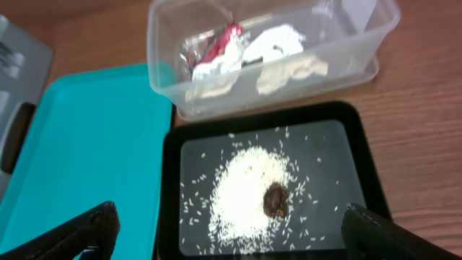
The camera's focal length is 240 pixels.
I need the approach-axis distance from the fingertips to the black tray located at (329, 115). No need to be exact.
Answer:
0.24 metres.
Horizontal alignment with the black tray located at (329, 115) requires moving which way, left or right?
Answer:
Right.
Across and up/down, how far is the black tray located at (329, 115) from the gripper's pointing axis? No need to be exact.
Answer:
0.14 metres to the right, then 0.05 metres down.
